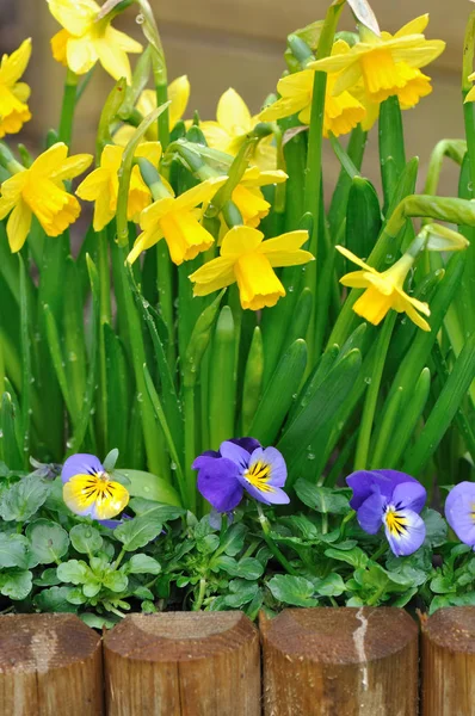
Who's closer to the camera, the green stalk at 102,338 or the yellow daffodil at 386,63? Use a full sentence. Between the green stalk at 102,338 and the yellow daffodil at 386,63, the lens is nearest to the yellow daffodil.
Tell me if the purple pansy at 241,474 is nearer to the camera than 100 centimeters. Yes.
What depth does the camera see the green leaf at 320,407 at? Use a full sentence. The camera's distance to the green leaf at 320,407 comes out to 65.6 centimeters.
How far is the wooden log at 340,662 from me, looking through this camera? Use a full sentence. The distance between the lens and the wooden log at 340,662 is 60.4 centimeters.
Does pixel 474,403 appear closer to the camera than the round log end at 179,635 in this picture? No.
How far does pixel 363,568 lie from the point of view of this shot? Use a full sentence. The distance from the camera to pixel 363,568 is 64.6 centimeters.
